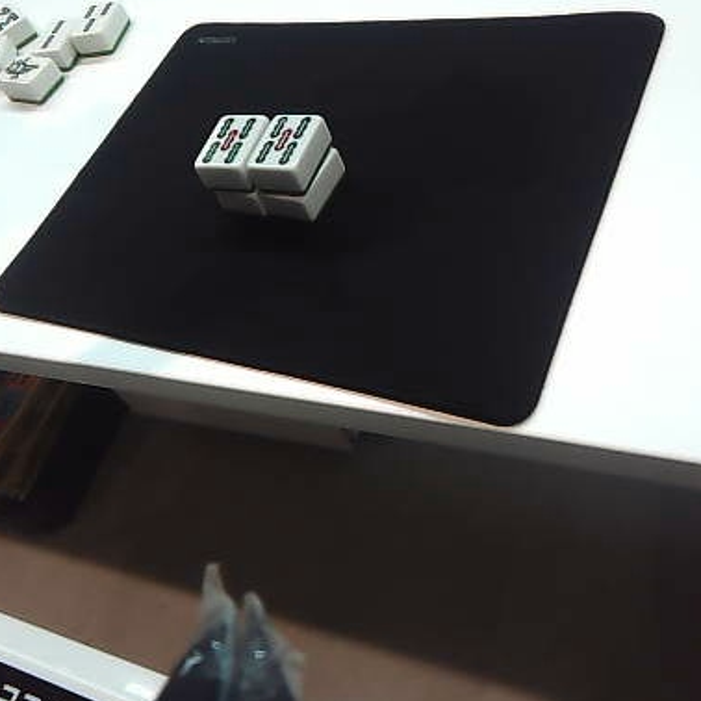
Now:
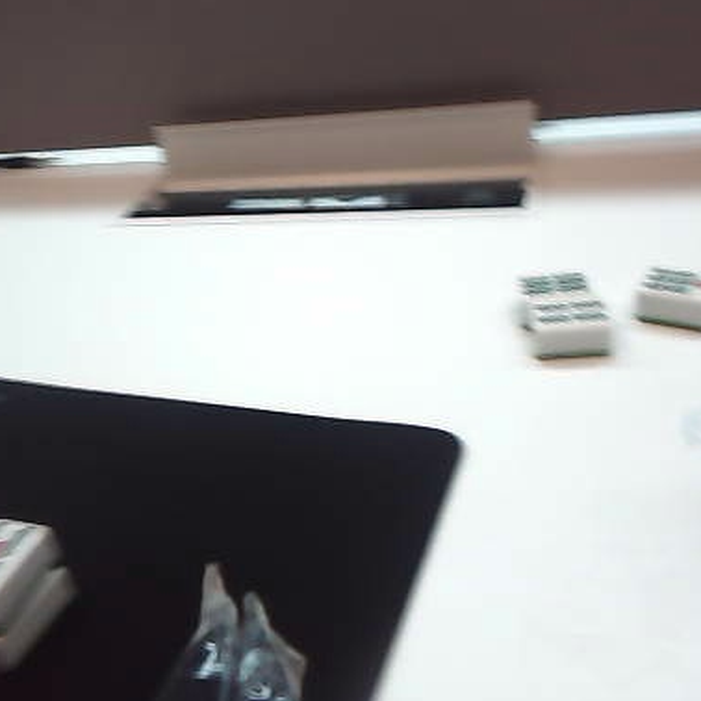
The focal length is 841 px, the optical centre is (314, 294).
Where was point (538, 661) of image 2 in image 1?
out of view
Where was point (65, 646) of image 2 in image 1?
[347, 203]
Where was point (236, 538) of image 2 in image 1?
[466, 119]
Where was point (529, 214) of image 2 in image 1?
out of view
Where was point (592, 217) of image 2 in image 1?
out of view
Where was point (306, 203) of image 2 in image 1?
out of view
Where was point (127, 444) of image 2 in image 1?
[354, 61]
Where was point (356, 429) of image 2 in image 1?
[561, 22]
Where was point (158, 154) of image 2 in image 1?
out of view
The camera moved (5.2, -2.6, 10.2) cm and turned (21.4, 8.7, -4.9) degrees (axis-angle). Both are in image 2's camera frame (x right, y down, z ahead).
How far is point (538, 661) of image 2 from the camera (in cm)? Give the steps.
Match in image 1: out of view, so can't triangulate
Estimated depth ≈ 33.0 cm
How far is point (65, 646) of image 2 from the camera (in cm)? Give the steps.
Match in image 1: (347, 203)
Lens distortion: small
Corrected for the turn = (347, 203) rotated by (-21.4, -8.7, 4.9) degrees = (211, 521)
Parallax in x = 211 - 65 = 146 px
Pixels from centre = 211 - 314 = -103 px
Depth = (focal length * move right - pixels from centre * move ahead) / parallax = (841 * 5.2 - (-103) * 10.2) / 146 = (4373.2 - (-1050.6)) / 146 = 5423.8 / 146 = 37.1 cm
